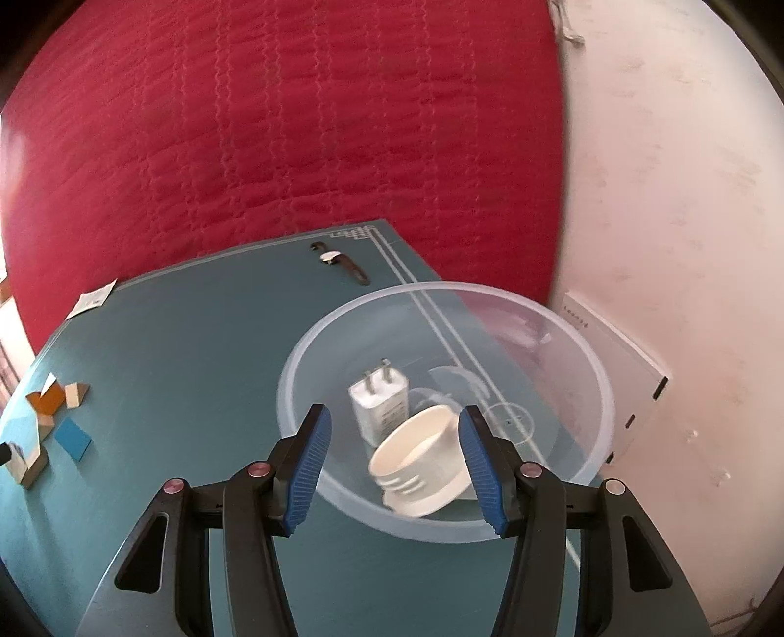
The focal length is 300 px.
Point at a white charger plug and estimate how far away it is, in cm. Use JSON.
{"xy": [380, 402], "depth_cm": 15.5}
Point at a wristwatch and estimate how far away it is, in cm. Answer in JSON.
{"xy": [338, 260], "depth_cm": 40.2}
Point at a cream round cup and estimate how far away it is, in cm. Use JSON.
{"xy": [417, 456], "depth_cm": 13.7}
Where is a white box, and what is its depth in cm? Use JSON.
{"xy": [617, 353], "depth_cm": 59.3}
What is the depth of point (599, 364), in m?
0.181
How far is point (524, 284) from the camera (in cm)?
76.7
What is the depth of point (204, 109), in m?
0.374
